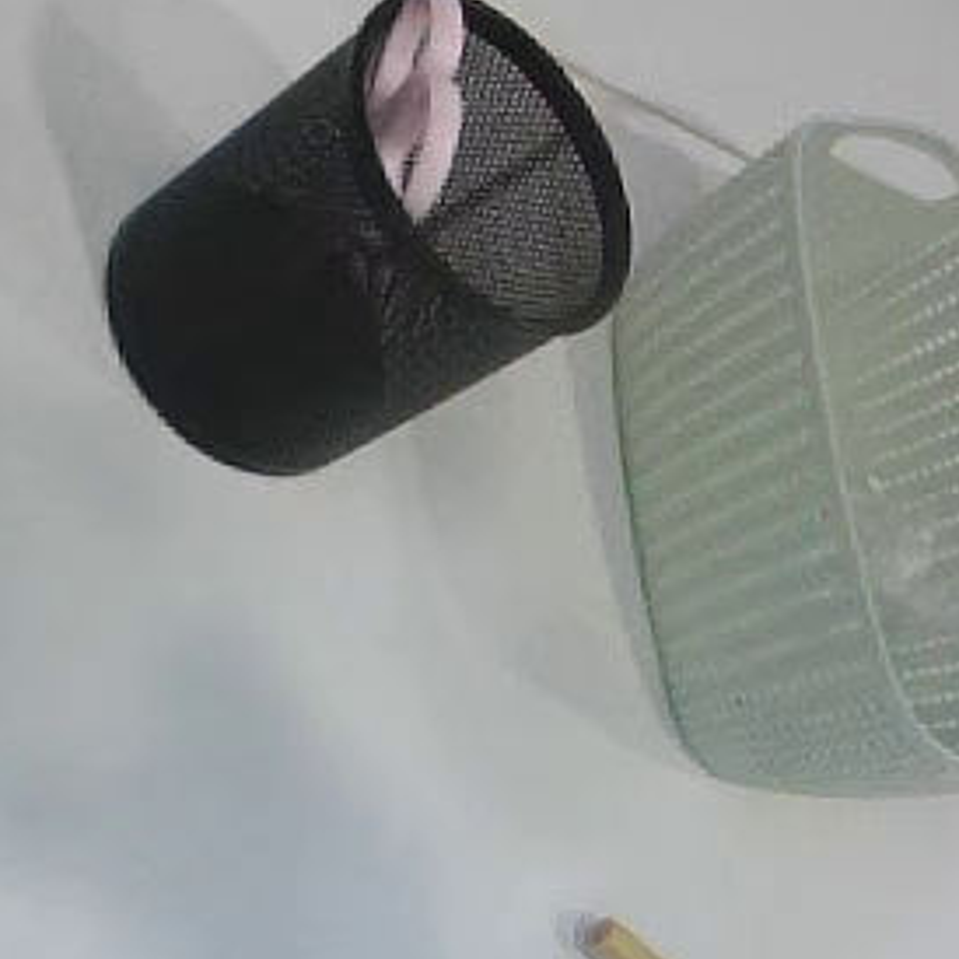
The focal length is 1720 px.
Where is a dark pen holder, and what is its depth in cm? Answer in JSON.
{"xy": [292, 316], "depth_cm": 39.3}
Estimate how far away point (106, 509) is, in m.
0.410
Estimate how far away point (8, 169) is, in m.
0.414
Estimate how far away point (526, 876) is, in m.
0.479
